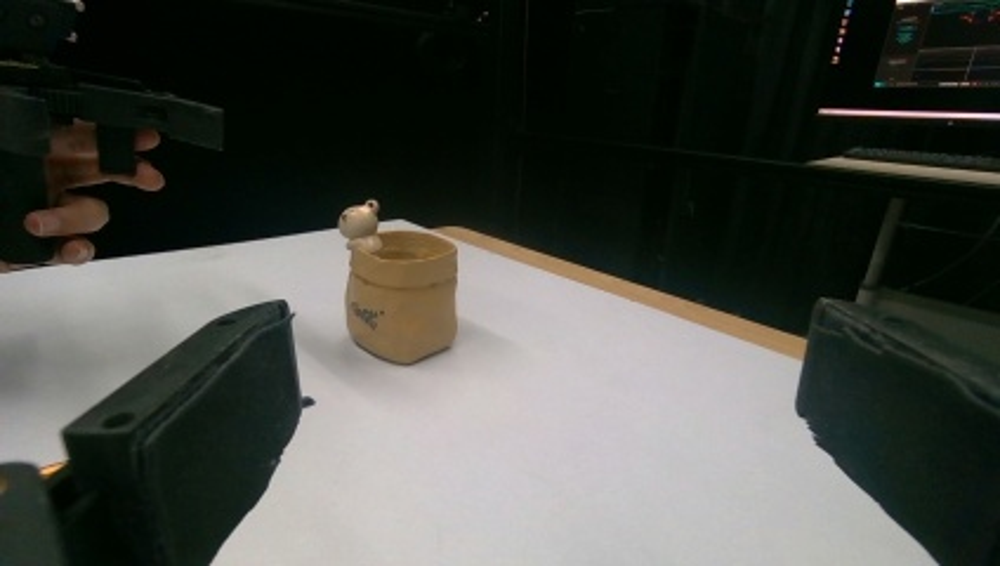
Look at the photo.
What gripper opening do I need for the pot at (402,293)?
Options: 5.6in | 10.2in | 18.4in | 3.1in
3.1in
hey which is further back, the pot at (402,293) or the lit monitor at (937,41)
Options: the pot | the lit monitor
the lit monitor
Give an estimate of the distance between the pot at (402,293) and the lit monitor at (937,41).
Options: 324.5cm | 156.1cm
156.1cm
